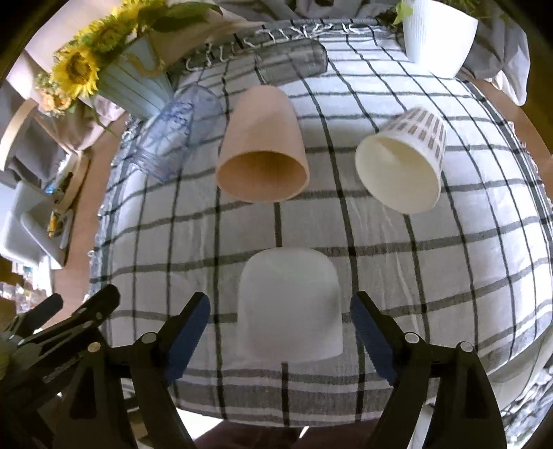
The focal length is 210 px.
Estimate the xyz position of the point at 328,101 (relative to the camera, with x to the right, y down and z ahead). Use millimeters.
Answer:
(61, -169, 221)

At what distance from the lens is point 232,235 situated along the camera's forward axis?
0.635ft

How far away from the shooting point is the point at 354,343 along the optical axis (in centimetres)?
14.3

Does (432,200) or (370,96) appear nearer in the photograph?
(432,200)

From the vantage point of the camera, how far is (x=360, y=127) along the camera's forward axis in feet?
0.66

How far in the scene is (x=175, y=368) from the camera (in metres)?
0.06

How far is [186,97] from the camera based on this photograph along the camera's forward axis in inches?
7.41

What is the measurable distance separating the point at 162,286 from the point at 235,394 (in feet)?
0.43

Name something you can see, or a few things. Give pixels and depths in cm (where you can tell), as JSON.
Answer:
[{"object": "plain white plastic cup", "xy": [289, 307]}, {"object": "grey-and-black checked cloth", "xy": [432, 276], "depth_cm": 14.2}, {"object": "tall peach-coloured tumbler", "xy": [263, 149], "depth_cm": 13.1}]

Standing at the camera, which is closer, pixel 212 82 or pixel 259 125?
pixel 259 125

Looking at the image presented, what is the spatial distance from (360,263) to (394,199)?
0.207 feet

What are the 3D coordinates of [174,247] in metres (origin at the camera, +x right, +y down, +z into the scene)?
(-0.111, 0.011, 0.205)

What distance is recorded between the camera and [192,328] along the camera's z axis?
85 millimetres

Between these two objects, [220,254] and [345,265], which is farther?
[220,254]

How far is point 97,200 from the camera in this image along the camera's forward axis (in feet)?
0.95

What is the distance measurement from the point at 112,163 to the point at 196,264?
12.66 inches

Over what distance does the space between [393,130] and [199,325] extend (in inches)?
6.70

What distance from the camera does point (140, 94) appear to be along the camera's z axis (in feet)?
0.84
